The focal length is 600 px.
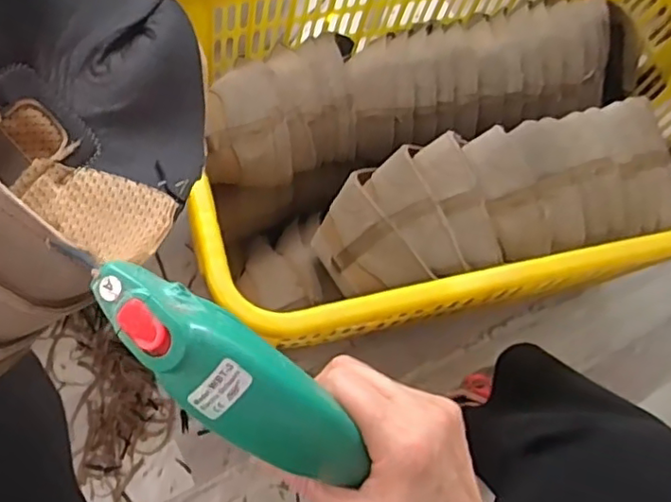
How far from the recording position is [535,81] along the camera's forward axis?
3.063 feet

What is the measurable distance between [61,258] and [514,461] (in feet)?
1.680

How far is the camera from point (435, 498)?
0.282 m

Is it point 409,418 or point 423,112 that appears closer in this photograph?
point 409,418

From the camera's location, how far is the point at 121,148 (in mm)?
326

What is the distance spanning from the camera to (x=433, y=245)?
81.4cm

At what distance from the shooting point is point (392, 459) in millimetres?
279

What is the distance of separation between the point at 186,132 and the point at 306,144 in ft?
1.654

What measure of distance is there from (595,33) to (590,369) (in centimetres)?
51.9

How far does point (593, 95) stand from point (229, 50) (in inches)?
21.14

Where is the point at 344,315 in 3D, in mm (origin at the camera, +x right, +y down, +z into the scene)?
(3, 62, 605)

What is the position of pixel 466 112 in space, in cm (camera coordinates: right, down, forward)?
(17.4, -19.9, 91.4)

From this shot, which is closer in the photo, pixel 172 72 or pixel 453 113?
pixel 172 72

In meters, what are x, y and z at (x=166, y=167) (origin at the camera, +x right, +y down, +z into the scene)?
(-0.098, -0.048, 0.331)

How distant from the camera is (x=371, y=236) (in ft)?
2.683

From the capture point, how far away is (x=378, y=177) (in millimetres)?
850

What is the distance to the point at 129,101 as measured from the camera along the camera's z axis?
1.085 ft

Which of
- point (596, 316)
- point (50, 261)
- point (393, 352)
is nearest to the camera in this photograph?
point (50, 261)

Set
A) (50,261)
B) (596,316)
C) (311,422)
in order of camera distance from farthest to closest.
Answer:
(596,316) → (311,422) → (50,261)

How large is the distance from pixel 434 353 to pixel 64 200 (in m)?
0.821

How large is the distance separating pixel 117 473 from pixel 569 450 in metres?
0.609

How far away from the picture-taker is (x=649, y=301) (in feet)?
3.815
